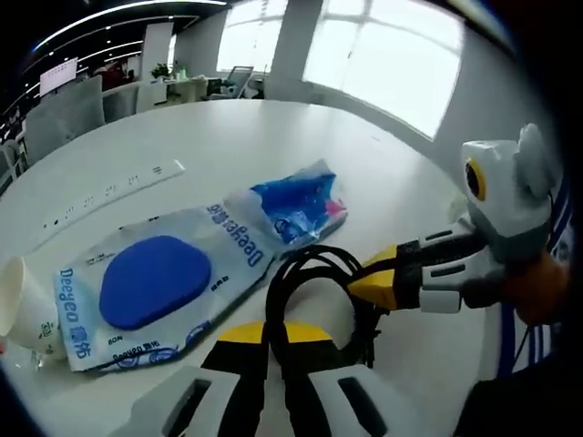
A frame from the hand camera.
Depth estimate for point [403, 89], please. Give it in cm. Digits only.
129.4

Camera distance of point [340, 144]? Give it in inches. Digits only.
17.3

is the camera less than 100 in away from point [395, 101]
yes

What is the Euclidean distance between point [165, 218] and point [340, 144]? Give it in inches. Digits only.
16.6

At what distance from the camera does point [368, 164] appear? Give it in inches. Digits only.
15.6

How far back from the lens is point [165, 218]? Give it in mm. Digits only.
194

